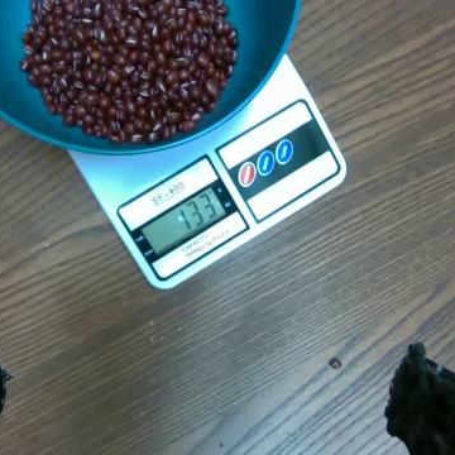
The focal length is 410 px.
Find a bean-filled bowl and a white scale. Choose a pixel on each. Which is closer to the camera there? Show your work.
Bean-filled bowl: pixel (118, 76), depth ≈ 21.9 cm
White scale: pixel (196, 196), depth ≈ 26.4 cm
Depths: 21.9 < 26.4
Closer to the camera: bean-filled bowl
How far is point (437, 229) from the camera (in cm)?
29.4
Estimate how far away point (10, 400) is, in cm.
27.3
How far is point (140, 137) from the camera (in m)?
0.23
